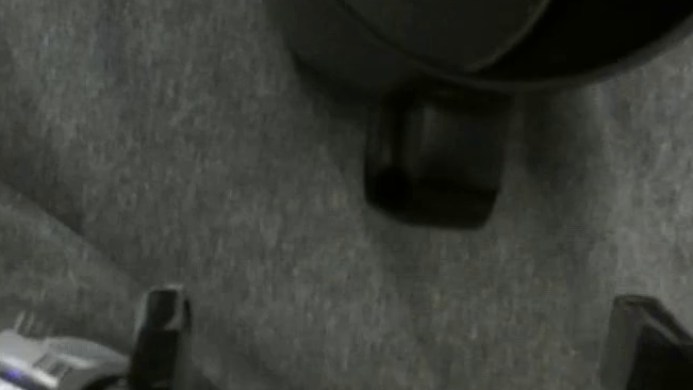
Measure the straight-line distance from pixel [226, 18] to pixel [360, 386]. [cm] Digits only.
Answer: 11.9
What's the as-the-crow-flies distance from pixel [591, 339] to pixel [445, 310] (cm)? Digits only.
Answer: 4.6
Need depth of pixel [360, 386] from the camera. [cm] Digits only.
Answer: 24.2
What's the 3D distance pixel [79, 297] to pixel [196, 47] (cm)? Digits only.
Answer: 8.3
Work out how far pixel [546, 328] is from the camera's viewpoint. [cm] Digits only.
Answer: 24.7
Say whether pixel [445, 310] is located less than 10cm from the camera that shot this. (Y/N)
Answer: N
Give me the depth of pixel [79, 297]. [cm] Digits only.
Answer: 22.8
